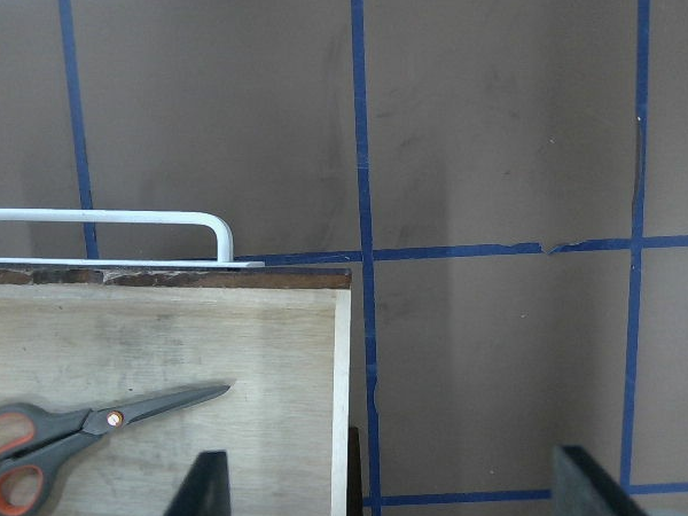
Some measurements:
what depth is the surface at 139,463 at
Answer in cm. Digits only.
36

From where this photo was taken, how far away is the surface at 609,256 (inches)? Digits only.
18

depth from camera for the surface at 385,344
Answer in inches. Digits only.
19

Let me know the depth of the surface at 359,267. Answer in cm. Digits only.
47

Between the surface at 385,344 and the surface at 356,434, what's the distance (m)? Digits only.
0.09

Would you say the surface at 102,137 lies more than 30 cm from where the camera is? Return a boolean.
true

